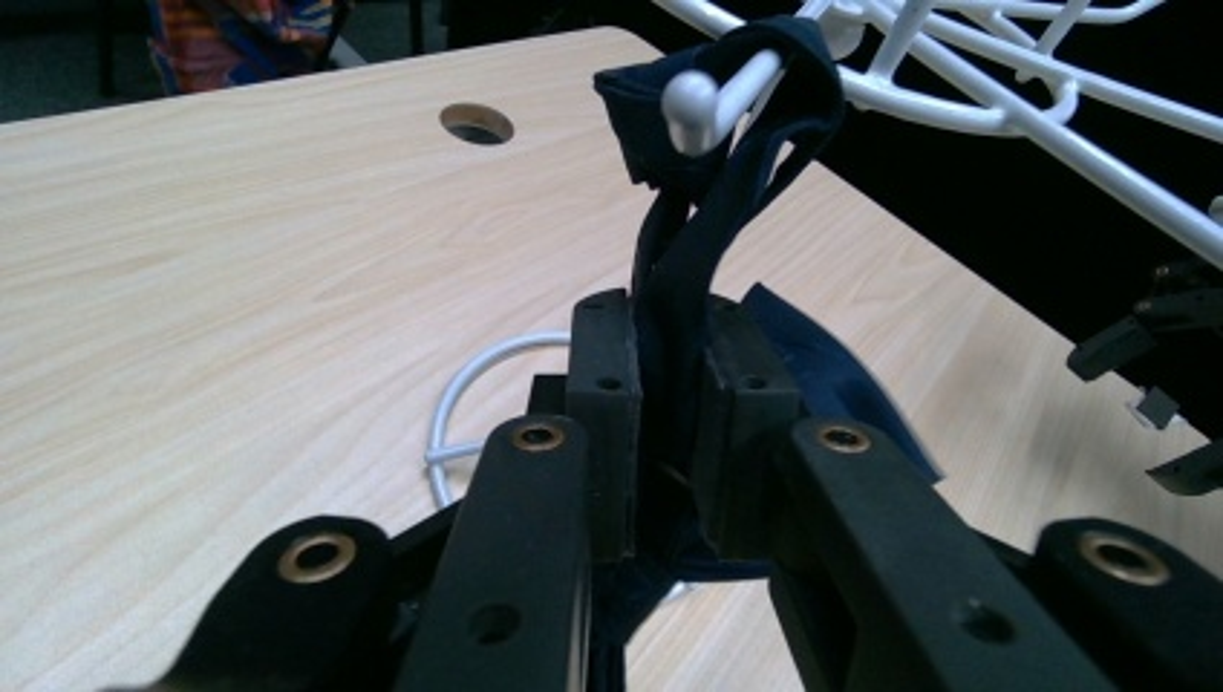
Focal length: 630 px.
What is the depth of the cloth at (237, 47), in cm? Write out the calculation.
Physical size ≈ 23.2 cm
Endpoints: (151, 47), (327, 47)
Size in the image = 327 - 151 = 176 px
Depth = focal length × physical size / size in the image = 630 × 23.2 / 176 = 83.0 cm
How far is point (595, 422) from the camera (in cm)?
8.2
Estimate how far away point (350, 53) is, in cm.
157.6
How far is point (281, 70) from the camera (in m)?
0.863
